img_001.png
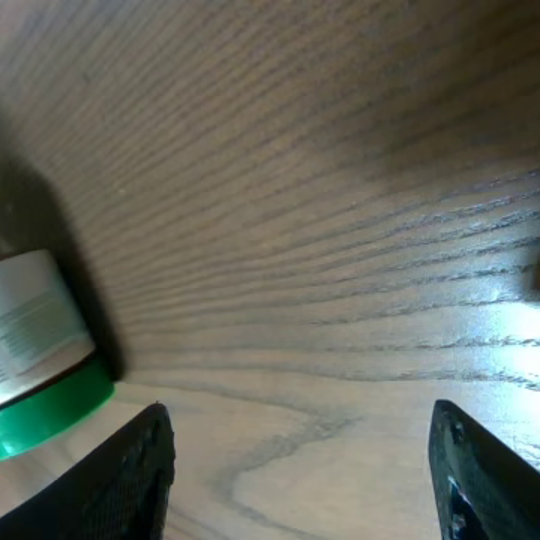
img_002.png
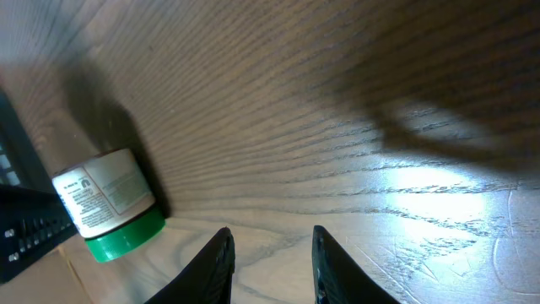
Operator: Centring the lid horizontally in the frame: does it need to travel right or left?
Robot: Right.
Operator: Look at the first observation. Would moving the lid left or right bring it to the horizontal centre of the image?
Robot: Right.
